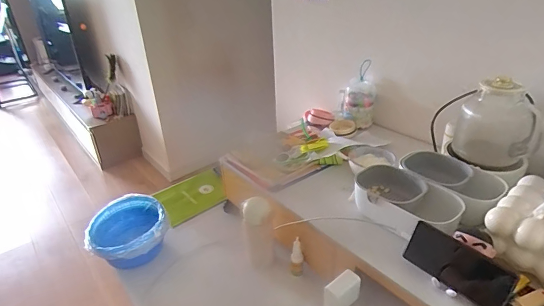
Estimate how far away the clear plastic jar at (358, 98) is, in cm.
113.4
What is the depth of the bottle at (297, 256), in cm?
83.2
